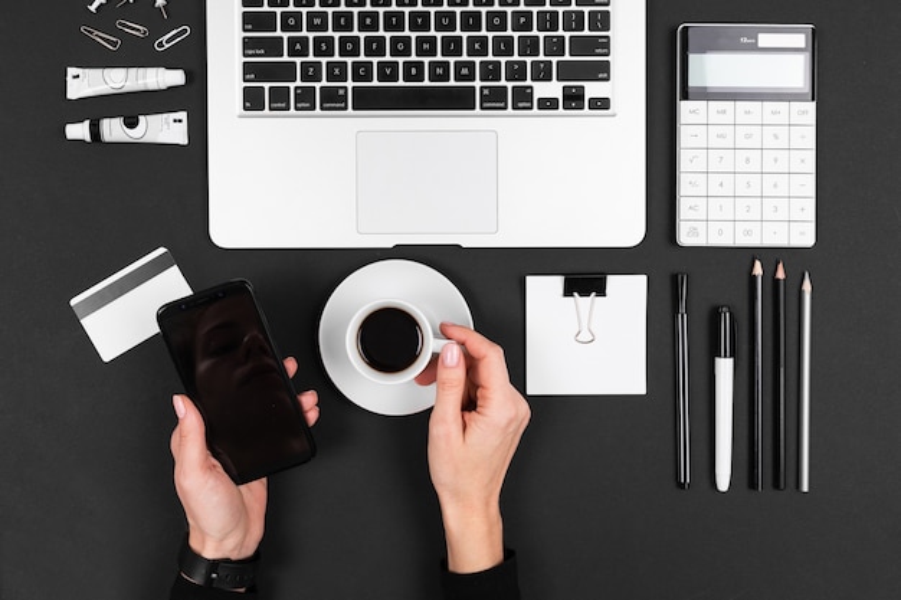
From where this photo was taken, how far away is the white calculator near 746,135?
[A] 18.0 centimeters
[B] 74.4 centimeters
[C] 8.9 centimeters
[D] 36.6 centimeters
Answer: B
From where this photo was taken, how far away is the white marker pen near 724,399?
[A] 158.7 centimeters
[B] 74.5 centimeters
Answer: B
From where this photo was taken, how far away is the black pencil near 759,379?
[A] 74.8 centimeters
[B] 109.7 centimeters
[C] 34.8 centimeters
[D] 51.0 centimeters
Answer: A
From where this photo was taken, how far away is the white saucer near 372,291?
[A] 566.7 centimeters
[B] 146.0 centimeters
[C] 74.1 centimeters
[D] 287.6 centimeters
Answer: C
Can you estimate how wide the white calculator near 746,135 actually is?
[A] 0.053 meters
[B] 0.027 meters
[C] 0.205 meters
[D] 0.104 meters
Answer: D
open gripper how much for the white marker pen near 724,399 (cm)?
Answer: 1.3 centimeters
